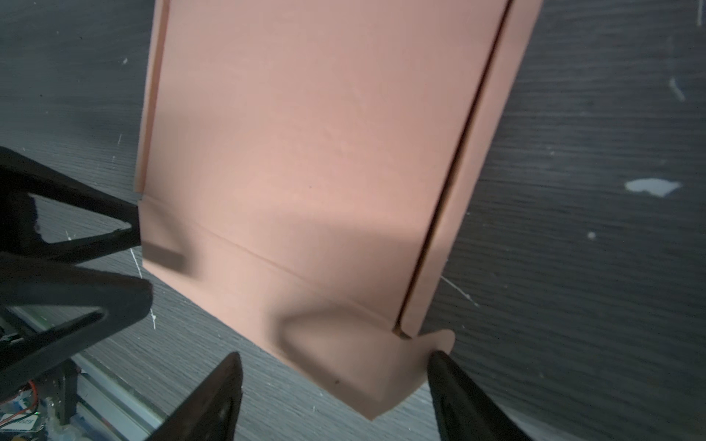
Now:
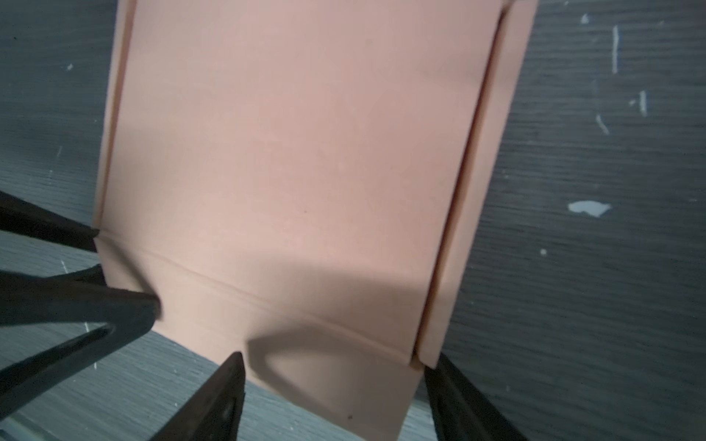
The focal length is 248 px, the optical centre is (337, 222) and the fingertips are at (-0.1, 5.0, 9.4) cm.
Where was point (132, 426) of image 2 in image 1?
[185, 379]
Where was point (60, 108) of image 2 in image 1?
[119, 99]
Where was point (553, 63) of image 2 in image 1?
[618, 19]
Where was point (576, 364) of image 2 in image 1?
[621, 355]
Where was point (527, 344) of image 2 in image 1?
[565, 331]
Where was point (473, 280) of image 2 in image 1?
[507, 263]
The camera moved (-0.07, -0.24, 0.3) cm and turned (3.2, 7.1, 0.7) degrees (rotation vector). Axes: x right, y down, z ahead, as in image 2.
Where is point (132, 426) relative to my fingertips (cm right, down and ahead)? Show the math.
Match in image 1: (185, 379)
Lens distortion: small
Corrected for the turn = (185, 379) rotated by (-3.2, -7.1, -0.7) degrees = (134, 418)
Parallax in y = 418 - 426 = -8 px, too small to triangulate
Estimated depth ≈ 16.5 cm
Right of the camera ≈ -13.7 cm
Down from the camera ≈ 12.8 cm
Offset = (right, down, depth) - fingertips = (-13.7, 12.8, 16.5) - (-0.1, 5.0, 9.4) = (-13.6, 7.8, 7.1) cm
Would closing now pinch that exact spot? no
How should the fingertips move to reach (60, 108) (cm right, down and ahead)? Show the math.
Match in image 1: (119, 99)
Lens distortion: small
Corrected for the turn = (119, 99) rotated by (-3.2, -7.1, -0.7) degrees = (63, 104)
Parallax in y = 104 - 108 = -4 px, too small to triangulate
Estimated depth ≈ 18.2 cm
Right of the camera ≈ -20.3 cm
Down from the camera ≈ -8.0 cm
Offset = (right, down, depth) - fingertips = (-20.3, -8.0, 18.2) - (-0.1, 5.0, 9.4) = (-20.2, -13.0, 8.8) cm
Would closing now pinch that exact spot? no
